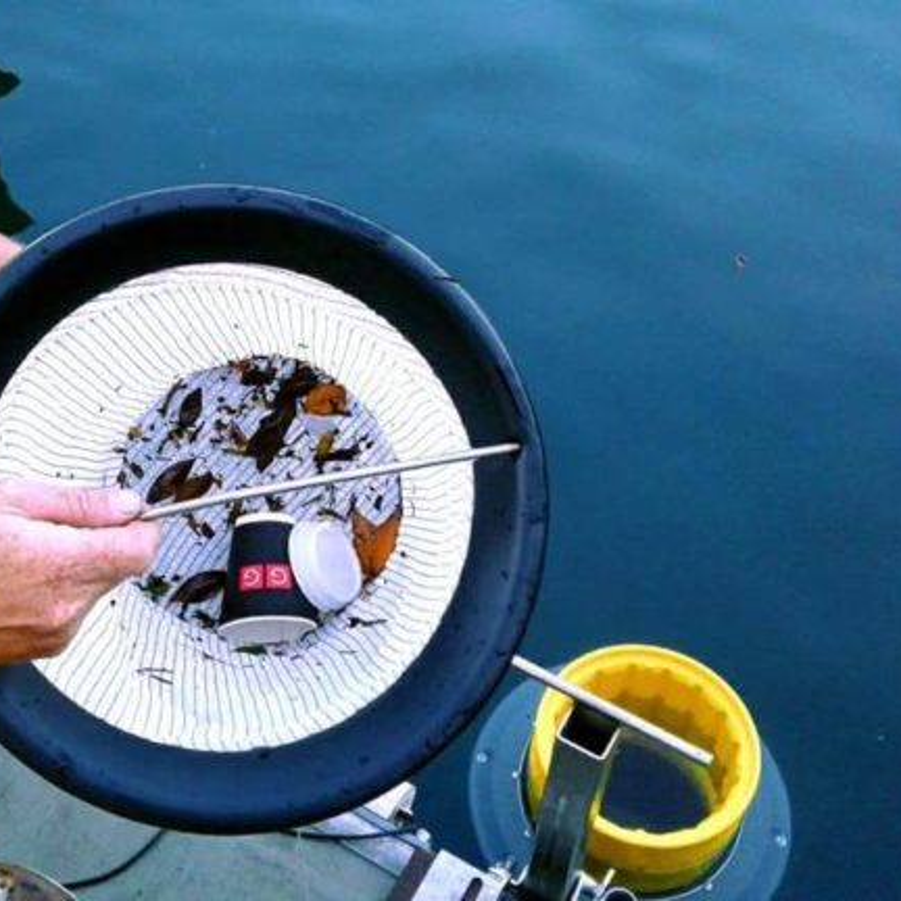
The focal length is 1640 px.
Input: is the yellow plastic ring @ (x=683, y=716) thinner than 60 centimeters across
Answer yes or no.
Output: yes
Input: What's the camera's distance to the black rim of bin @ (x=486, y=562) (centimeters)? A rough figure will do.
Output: The black rim of bin @ (x=486, y=562) sits about 116 centimeters away.
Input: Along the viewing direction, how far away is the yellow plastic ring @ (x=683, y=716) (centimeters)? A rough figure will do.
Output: I'd say 217 centimeters.
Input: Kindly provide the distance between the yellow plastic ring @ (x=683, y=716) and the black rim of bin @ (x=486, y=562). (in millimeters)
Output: About 1119 millimeters.
